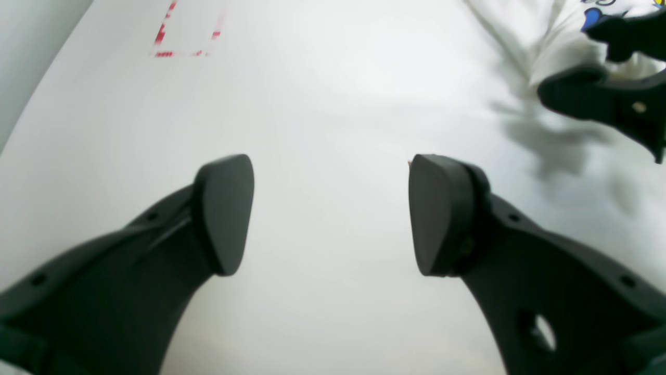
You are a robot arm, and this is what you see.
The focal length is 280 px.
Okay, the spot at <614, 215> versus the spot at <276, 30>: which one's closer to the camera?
spot at <614, 215>

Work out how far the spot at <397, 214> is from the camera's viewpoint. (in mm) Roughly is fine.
222

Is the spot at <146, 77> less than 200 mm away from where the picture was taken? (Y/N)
N.

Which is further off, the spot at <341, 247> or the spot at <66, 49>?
spot at <66, 49>

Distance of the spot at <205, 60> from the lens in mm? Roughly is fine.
342

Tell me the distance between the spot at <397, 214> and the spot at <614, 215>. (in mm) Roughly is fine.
154

